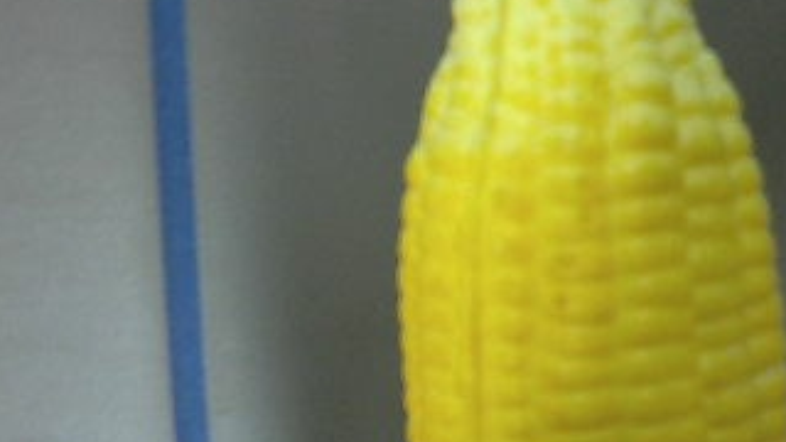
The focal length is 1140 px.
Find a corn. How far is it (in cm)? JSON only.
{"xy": [593, 320], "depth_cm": 12.0}
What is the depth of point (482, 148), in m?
0.123
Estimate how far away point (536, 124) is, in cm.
12.1
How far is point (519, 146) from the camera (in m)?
0.121
